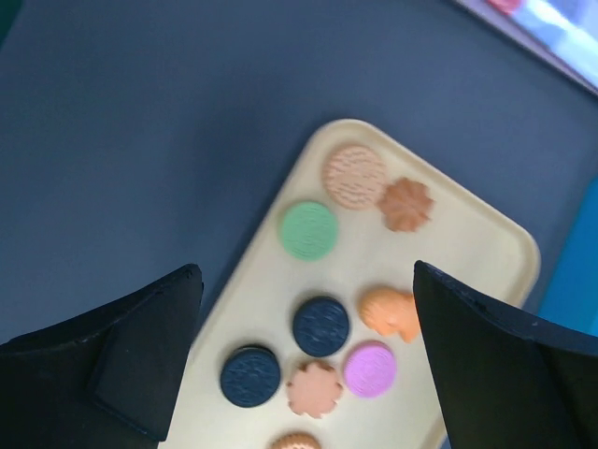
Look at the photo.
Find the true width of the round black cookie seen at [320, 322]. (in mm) 44
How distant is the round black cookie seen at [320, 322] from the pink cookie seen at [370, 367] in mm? 60
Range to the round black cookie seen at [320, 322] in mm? 273
